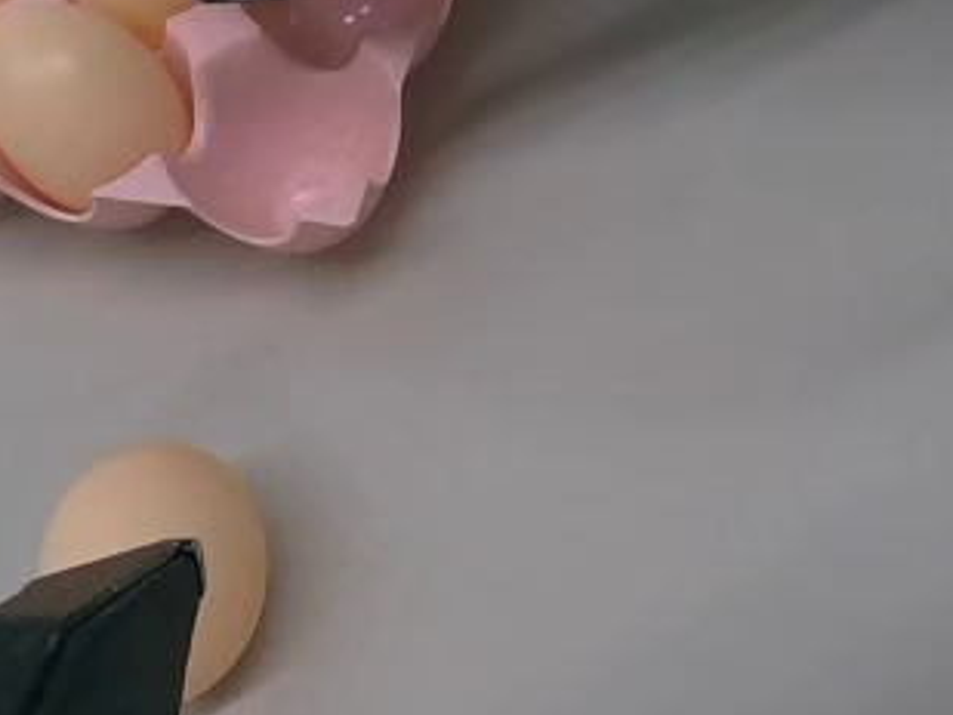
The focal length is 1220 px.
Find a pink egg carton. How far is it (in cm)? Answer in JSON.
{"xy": [285, 164], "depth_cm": 26.6}
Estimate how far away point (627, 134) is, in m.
0.271
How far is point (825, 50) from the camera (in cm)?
27.4
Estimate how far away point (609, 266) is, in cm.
25.4
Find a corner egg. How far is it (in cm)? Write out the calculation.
Location: (78, 103)
Endpoints: (22, 6), (121, 173)
Size in the image = √((121 - 22)² + (173 - 6)²) = 194 px
True size ≈ 4.0 cm
Distance from the camera = focal length × true size / size in the image = 1220 × 4.0 / 194 = 25.2 cm
